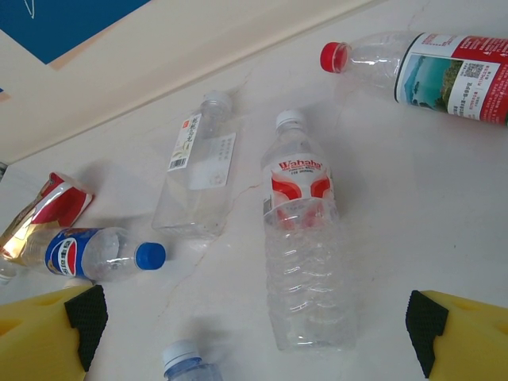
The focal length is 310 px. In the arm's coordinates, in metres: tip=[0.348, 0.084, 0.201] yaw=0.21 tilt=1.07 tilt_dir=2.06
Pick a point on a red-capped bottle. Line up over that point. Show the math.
Red-capped bottle: pixel (429, 67)
Spot straight below the gripper: (364, 348)
Gap right in the image ~ 0.097 m
Gap up in the image ~ 0.206 m
Image right, in the arm's axes = (cos(yaw), sin(yaw)) = (cos(0.21), sin(0.21)) = (0.978, 0.208)
Image up, in the arm's axes = (-sin(yaw), cos(yaw)) = (-0.208, 0.978)
Move = gap right * image right + gap up * image up = 0.097 * (0.978, 0.208) + 0.206 * (-0.208, 0.978) = (0.052, 0.222) m
Target = tip + move = (0.348, 0.084) + (0.052, 0.222) = (0.400, 0.306) m
Length of the move = sqrt(0.052**2 + 0.222**2) = 0.228 m
Lined up before moving (within 0.02 m)? 0.228 >= 0.02, so no
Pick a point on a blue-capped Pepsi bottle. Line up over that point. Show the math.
Blue-capped Pepsi bottle: pixel (96, 254)
Spot straight below the gripper: (364, 348)
Gap right in the image ~ -0.273 m
Gap up in the image ~ 0.099 m
Image right, in the arm's axes = (cos(yaw), sin(yaw)) = (cos(0.21), sin(0.21)) = (0.978, 0.208)
Image up, in the arm's axes = (-sin(yaw), cos(yaw)) = (-0.208, 0.978)
Move = gap right * image right + gap up * image up = -0.273 * (0.978, 0.208) + 0.099 * (-0.208, 0.978) = (-0.288, 0.040) m
Target = tip + move = (0.348, 0.084) + (-0.288, 0.040) = (0.060, 0.124) m
Length of the move = sqrt((-0.288)**2 + 0.040**2) = 0.291 m
Lined up before moving (within 0.02 m)? 0.291 >= 0.02, so no
